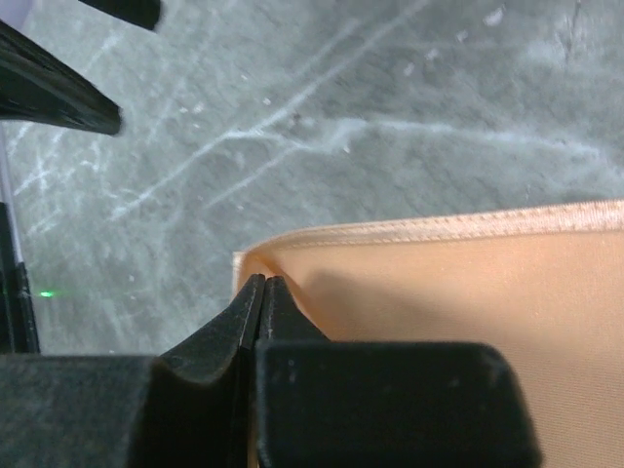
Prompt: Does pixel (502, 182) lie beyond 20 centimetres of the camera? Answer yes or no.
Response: No.

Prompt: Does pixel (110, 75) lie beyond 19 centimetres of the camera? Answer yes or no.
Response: Yes.

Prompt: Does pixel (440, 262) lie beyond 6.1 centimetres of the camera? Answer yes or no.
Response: Yes.

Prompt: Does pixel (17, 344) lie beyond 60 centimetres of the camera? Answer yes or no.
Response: No.

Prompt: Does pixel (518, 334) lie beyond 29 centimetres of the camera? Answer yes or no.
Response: No.

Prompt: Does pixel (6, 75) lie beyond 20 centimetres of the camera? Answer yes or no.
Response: No.

